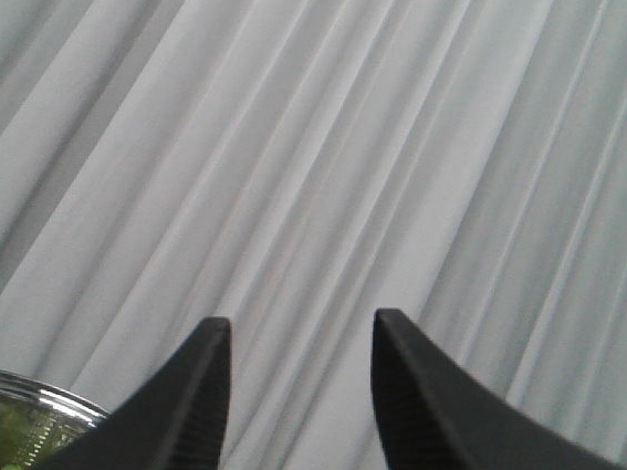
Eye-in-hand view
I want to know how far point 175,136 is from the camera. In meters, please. 0.817 m
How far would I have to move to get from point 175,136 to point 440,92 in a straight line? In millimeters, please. 466 mm
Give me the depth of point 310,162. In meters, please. 0.851 m
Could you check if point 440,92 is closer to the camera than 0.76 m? no
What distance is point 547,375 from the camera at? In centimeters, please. 99.3 cm
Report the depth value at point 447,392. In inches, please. 3.3 in
